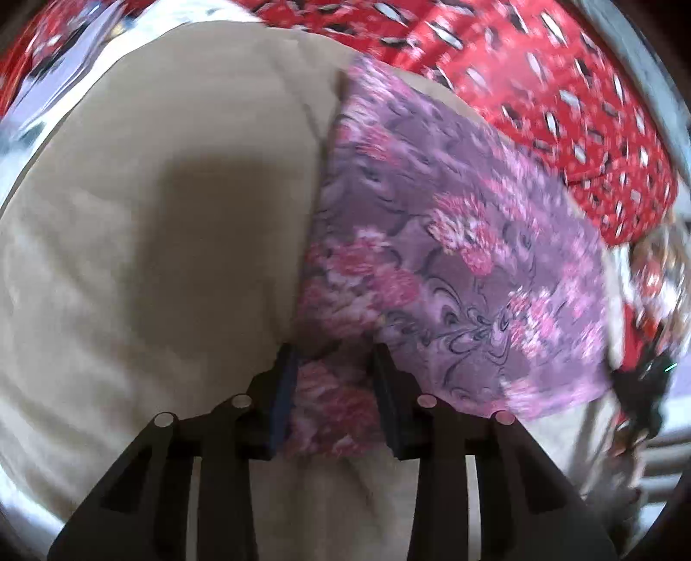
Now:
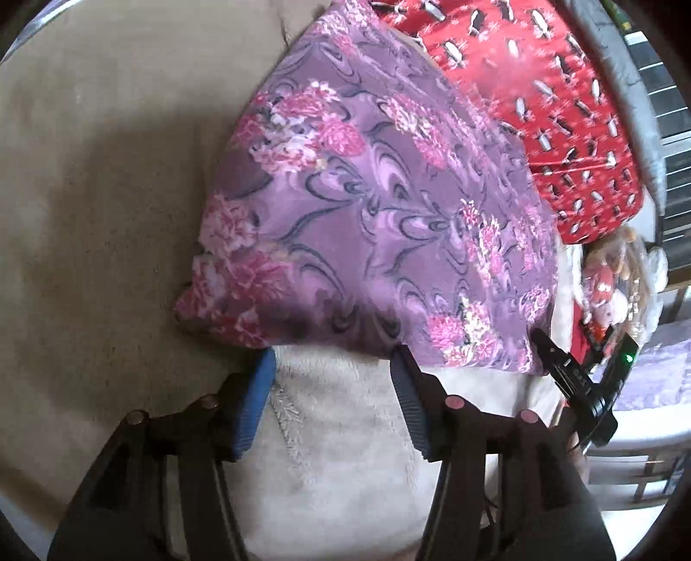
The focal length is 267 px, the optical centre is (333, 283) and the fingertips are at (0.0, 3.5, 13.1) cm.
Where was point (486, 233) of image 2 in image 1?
[535, 308]
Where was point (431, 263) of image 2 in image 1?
[476, 366]
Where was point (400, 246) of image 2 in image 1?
[450, 363]
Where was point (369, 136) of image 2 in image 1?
[421, 275]
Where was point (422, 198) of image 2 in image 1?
[469, 316]
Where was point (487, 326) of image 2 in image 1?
[530, 394]
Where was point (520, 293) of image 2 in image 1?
[573, 338]
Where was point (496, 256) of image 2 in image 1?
[546, 321]
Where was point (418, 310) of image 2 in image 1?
[471, 407]
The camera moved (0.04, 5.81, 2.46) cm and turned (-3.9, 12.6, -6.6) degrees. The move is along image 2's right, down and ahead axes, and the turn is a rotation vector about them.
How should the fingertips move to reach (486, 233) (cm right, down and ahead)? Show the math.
Match in image 1: (535, 308)
Lens distortion: too large to triangulate
Depth by eye ≈ 17.9 cm
Right of the camera ≈ 11.8 cm
Down from the camera ≈ -3.9 cm
Offset = (right, down, depth) − fingertips = (11.8, -3.9, 17.9) − (0.0, 3.5, 13.1) = (11.8, -7.4, 4.8) cm
If I closed now, would that point be between the fingertips? no
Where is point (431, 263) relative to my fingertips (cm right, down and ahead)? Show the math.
Match in image 1: (476, 366)
Lens distortion: too large to triangulate
Depth by eye ≈ 13.8 cm
Right of the camera ≈ 5.3 cm
Down from the camera ≈ -1.1 cm
Offset = (right, down, depth) − fingertips = (5.3, -1.1, 13.8) − (0.0, 3.5, 13.1) = (5.3, -4.6, 0.7) cm
If I closed now, would that point be between the fingertips? no
